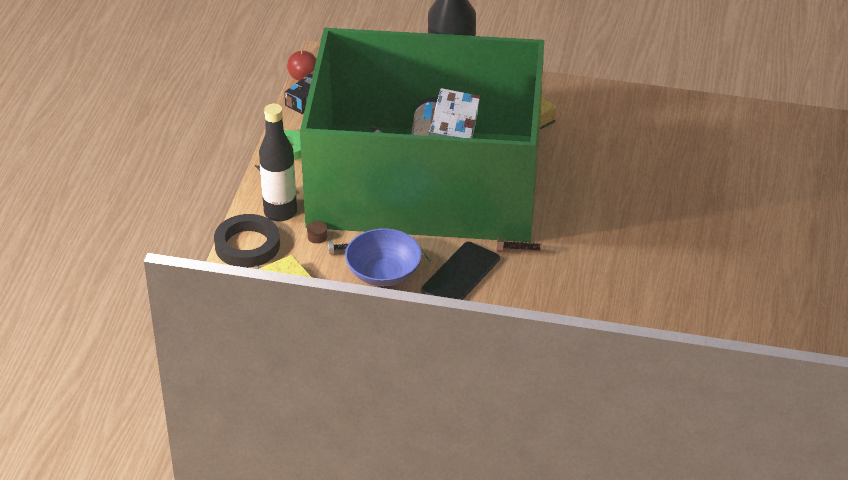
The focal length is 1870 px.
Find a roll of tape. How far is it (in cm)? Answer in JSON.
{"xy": [247, 255], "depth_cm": 323.6}
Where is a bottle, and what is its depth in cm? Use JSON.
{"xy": [277, 168], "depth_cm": 325.4}
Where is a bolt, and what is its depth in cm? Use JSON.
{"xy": [516, 245], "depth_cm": 326.4}
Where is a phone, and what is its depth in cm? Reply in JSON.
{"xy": [461, 272], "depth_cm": 322.6}
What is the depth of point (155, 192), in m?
4.363
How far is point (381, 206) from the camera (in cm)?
327.2
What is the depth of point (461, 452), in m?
3.086
